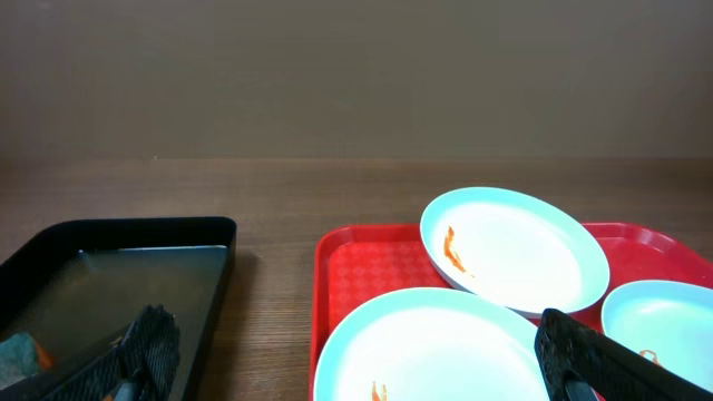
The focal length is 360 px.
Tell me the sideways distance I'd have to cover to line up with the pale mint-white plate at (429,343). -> right: 5.8 cm
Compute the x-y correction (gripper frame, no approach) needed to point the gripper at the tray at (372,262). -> right: 1.6 cm, then down: 15.1 cm
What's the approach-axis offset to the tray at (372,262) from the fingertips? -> around 24.1 cm
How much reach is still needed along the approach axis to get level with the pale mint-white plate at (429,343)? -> around 13.7 cm
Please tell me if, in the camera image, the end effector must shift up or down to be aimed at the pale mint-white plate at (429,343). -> down
